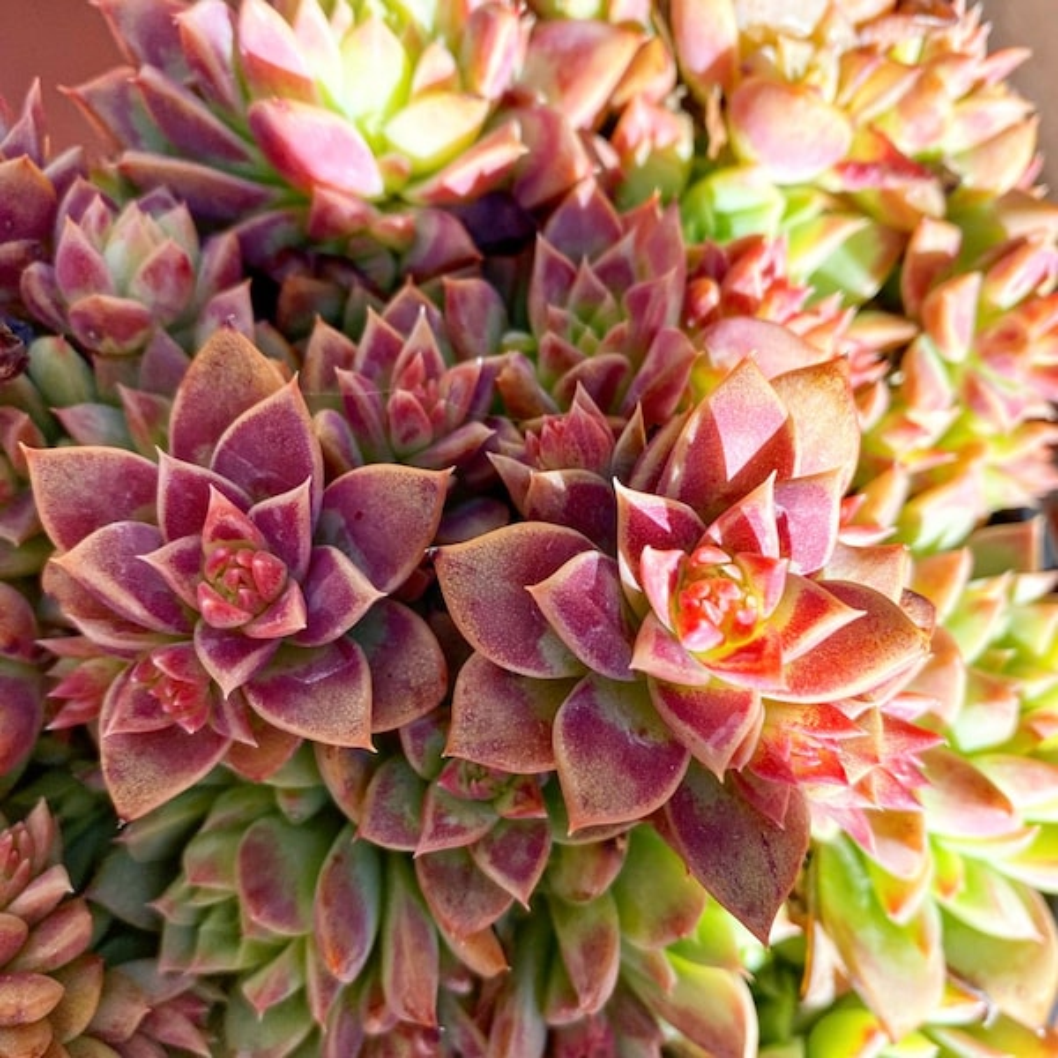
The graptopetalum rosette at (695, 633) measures 7.0 cm across.
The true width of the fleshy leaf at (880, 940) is 1.8 cm.
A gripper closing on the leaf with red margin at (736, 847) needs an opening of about 2.2 cm.
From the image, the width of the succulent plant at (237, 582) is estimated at 6.1 cm.
